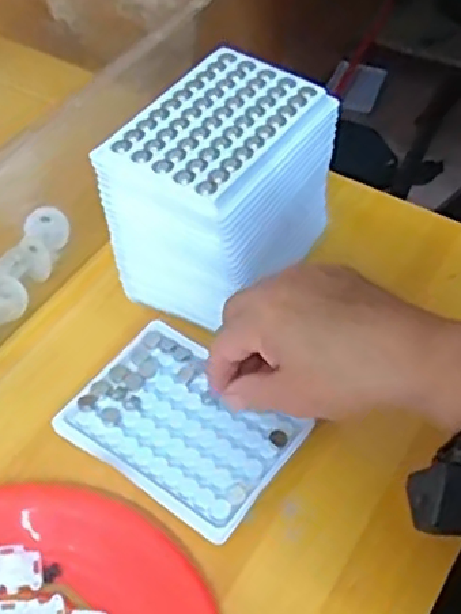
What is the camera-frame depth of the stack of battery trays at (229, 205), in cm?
49.5
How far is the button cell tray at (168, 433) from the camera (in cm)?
46.2
